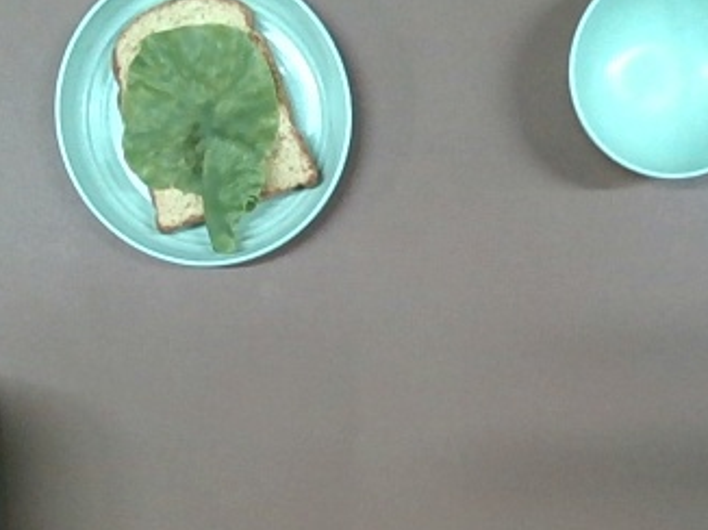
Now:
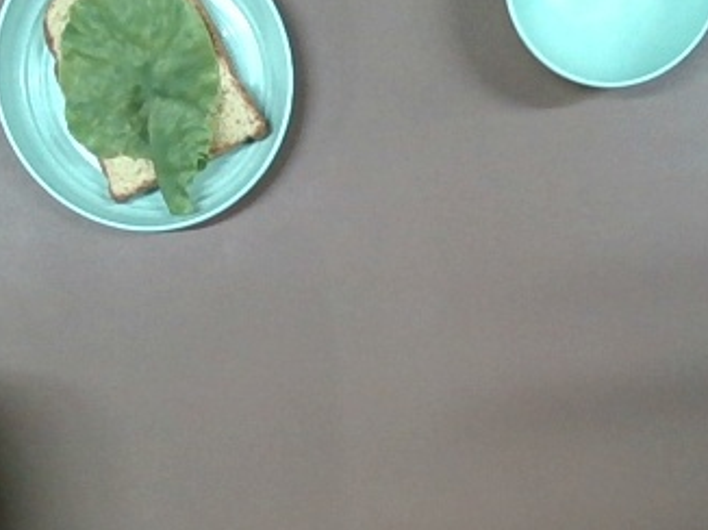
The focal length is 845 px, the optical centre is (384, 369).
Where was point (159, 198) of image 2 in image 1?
[204, 234]
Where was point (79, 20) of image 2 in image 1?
[148, 53]
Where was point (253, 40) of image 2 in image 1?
[315, 91]
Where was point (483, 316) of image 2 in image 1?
[509, 385]
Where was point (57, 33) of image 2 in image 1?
[125, 63]
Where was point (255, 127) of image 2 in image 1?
[307, 175]
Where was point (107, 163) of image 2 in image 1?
[157, 194]
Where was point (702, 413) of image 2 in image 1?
out of view
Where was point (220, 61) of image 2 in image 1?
[281, 108]
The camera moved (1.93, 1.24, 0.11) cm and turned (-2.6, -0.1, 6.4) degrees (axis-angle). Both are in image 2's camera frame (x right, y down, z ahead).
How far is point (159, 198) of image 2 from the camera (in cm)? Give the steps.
Same point in image 1: (204, 234)
Lens distortion: small
Without the rotation = (204, 234) rotated by (2.6, 0.1, -6.4) degrees = (188, 216)
Disparity in x = 188 - 159 = 29 px
Pixels from centre = 188 - 384 = -196 px
Depth = (focal length * move right - pixels from centre * move ahead) / disparity = (845 * 1.93 - (-196) * 0.11) / 29 = (1630.85 - (-21.56)) / 29 = 1652.41 / 29 = 57.0 cm
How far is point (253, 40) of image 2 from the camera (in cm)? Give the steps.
Same point in image 1: (315, 91)
Lens distortion: small
Without the rotation = (315, 91) rotated by (2.6, 0.1, -6.4) degrees = (282, 58)
Disparity in x = 282 - 253 = 29 px
Pixels from centre = 282 - 384 = -102 px
Depth = (focal length * move right - pixels from centre * move ahead) / disparity = (845 * 1.93 - (-102) * 0.11) / 29 = (1630.85 - (-11.22)) / 29 = 1642.07 / 29 = 56.6 cm
